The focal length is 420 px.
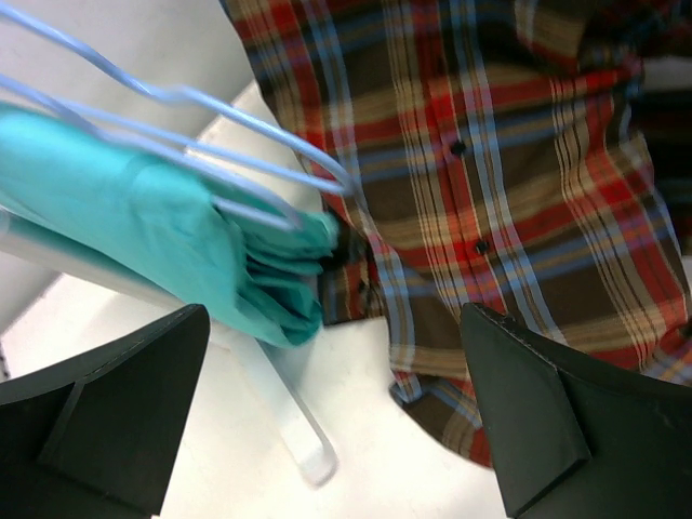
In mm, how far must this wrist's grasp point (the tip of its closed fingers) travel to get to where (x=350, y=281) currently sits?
252

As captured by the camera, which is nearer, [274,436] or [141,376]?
[141,376]

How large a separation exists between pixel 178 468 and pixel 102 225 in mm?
319

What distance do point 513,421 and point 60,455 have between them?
0.096 metres

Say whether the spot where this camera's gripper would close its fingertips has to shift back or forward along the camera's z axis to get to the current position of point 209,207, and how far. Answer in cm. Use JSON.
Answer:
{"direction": "forward", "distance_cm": 2.9}

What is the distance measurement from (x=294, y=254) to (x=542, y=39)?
9.55 inches

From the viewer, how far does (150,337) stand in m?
0.107

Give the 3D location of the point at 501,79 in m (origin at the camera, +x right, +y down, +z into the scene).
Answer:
(0.123, -0.140, 0.331)

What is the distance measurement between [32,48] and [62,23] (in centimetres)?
4.3

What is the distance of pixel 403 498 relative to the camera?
0.334 metres

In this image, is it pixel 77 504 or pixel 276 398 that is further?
pixel 276 398

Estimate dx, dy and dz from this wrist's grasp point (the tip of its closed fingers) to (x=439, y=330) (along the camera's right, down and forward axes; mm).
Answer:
(76, 41, 169)

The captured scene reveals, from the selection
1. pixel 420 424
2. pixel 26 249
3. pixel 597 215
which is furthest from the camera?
pixel 420 424

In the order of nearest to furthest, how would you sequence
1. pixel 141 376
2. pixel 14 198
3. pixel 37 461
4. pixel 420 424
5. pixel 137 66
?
pixel 37 461 → pixel 141 376 → pixel 14 198 → pixel 420 424 → pixel 137 66

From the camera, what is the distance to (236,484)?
38.9 cm

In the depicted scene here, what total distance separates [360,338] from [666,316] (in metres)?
0.241

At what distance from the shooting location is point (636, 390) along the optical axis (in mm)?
65

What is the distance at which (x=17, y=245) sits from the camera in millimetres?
253

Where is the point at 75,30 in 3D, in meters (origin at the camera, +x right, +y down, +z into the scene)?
(-0.309, -0.253, 0.472)

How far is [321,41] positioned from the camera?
36.3 centimetres

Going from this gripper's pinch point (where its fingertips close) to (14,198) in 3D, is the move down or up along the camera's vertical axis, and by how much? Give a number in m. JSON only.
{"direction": "up", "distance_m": 0.047}

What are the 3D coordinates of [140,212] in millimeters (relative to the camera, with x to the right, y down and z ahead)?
(-94, -19, 187)

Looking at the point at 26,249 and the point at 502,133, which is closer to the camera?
the point at 26,249

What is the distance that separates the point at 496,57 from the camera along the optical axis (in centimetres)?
33.3

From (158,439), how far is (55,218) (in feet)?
0.551

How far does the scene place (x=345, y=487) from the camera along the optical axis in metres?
0.354

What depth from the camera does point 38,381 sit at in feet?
0.259
